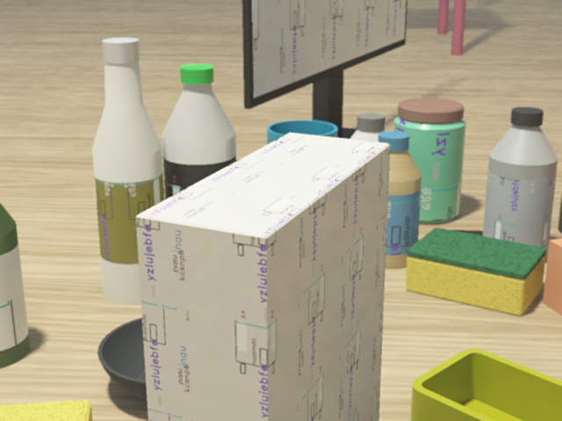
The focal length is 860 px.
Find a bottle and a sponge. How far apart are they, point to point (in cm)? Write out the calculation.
Bottle: pixel (124, 170), depth ≈ 72.6 cm
Sponge: pixel (476, 270), depth ≈ 75.3 cm
Offset across the image ≈ 31.6 cm
Depth offset = 75.3 - 72.6 = 2.7 cm
Total distance = sqrt(offset across the image^2 + depth offset^2) = sqrt(31.6^2 + 2.7^2) = 31.7 cm
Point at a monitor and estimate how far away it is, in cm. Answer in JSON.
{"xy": [314, 48], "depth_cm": 111.5}
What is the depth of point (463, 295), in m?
0.765
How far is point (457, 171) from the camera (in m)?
0.953
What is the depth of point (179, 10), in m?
3.087
